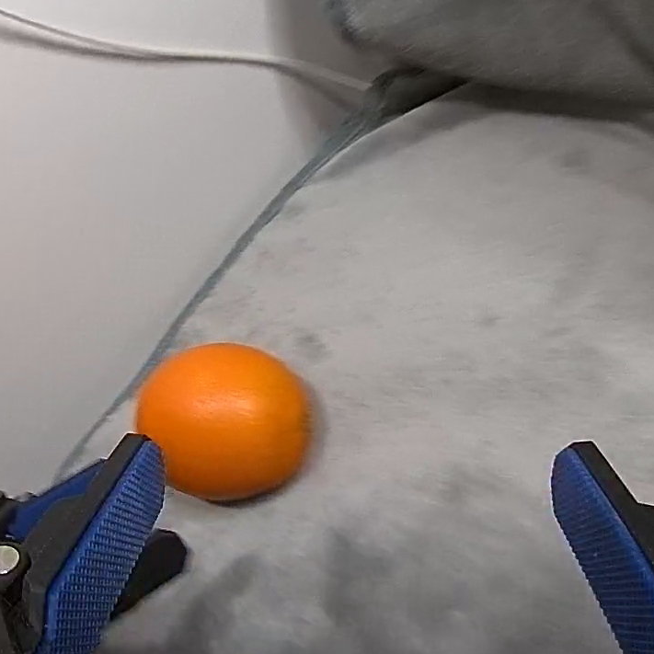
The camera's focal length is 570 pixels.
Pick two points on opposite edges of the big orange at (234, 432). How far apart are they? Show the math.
Actual span ≈ 6.4 cm
Edge pixels: (185, 351), (269, 490)
Apparent span = √((269 - 185)² + (490 - 351)²) = 162 px
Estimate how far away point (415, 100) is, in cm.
31.0
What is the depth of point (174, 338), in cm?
31.0
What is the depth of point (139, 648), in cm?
20.2
